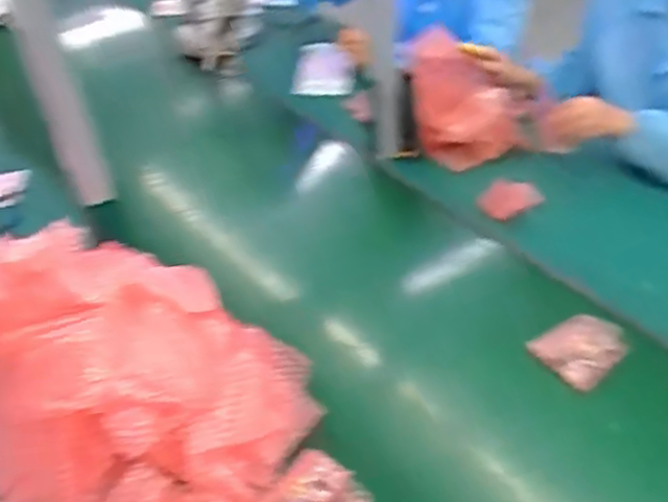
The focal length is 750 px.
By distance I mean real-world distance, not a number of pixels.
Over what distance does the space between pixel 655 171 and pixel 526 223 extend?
0.269 meters

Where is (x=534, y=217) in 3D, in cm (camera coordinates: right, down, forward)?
(34.0, -5.6, 126.7)

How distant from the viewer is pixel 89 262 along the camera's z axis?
1.041m

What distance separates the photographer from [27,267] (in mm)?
1030

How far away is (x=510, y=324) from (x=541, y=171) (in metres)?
0.328

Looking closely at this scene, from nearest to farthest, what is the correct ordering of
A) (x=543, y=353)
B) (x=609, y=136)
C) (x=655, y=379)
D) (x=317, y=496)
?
(x=317, y=496), (x=655, y=379), (x=543, y=353), (x=609, y=136)

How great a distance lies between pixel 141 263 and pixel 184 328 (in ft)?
0.532

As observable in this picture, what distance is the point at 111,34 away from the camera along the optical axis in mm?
2667

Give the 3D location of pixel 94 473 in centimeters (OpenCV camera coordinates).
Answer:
(-27.4, 25.6, 86.5)

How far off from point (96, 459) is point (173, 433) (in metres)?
0.090

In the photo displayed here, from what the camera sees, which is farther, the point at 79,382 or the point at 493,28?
the point at 493,28

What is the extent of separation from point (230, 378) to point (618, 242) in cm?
68.5

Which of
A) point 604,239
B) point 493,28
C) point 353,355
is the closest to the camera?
point 604,239

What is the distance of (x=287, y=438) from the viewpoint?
910 mm

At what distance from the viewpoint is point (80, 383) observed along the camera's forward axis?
86.8 cm

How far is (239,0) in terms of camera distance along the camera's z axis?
5.672ft

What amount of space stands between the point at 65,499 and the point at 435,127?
2.956ft

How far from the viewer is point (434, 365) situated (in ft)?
5.593

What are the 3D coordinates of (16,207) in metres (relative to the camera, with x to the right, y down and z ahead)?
(-0.574, -0.077, 1.401)

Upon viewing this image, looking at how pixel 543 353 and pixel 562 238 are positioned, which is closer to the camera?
pixel 543 353

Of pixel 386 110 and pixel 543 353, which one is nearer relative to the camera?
pixel 543 353

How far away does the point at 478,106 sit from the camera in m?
1.379

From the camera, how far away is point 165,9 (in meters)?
2.187
